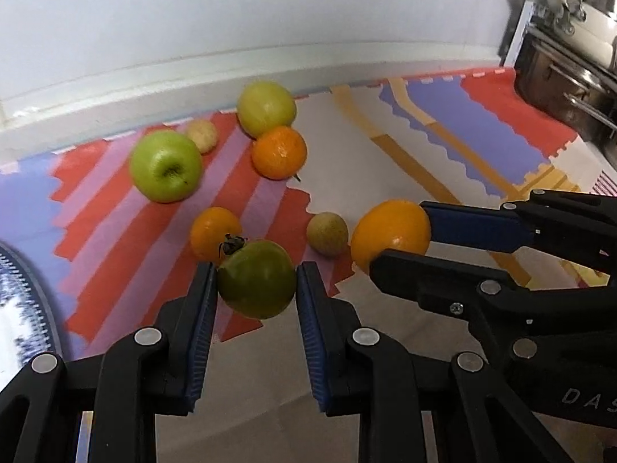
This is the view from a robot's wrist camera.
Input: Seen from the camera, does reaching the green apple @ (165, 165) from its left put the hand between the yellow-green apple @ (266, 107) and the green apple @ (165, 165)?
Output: no
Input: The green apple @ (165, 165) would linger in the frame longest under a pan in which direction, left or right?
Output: left
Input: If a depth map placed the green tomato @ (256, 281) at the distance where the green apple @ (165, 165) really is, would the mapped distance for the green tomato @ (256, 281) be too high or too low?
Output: too high
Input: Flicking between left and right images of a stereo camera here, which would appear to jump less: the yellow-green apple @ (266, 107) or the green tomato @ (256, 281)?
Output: the yellow-green apple
